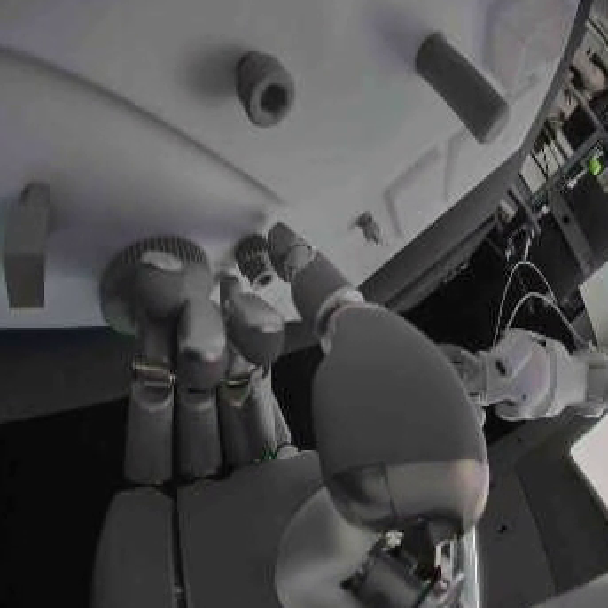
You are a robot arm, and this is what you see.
Between the spot at pixel <208, 176> and the short cylinder at pixel <263, 85>, the one that comes first in depth is the short cylinder at pixel <263, 85>.
The spot at pixel <342, 84> has a depth from the camera of 3 inches.
The 3D distance between the short cylinder at pixel <263, 85> and the peg at pixel <461, 85> comes to 3 inches.
